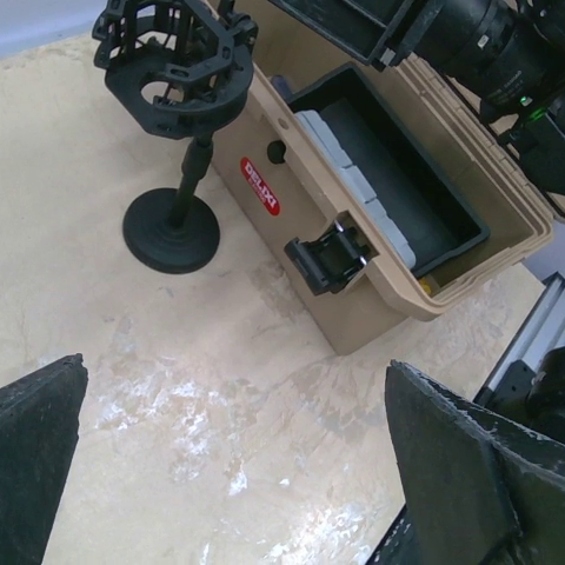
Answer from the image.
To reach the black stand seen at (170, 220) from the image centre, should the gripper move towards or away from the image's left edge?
Towards

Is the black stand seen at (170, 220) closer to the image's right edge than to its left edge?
No

